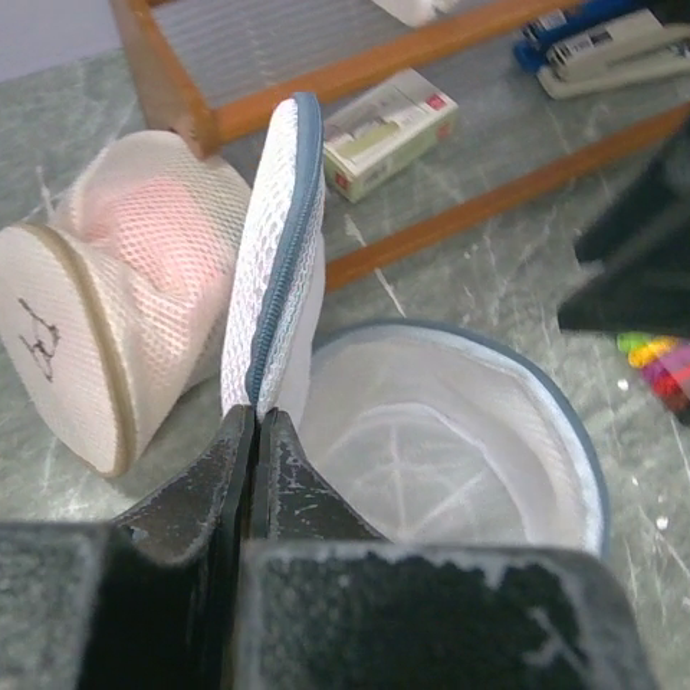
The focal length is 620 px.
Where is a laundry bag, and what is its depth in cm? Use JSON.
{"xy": [107, 281], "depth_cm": 31.2}
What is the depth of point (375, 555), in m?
0.03
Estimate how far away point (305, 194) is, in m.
0.15
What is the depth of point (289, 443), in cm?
11.7
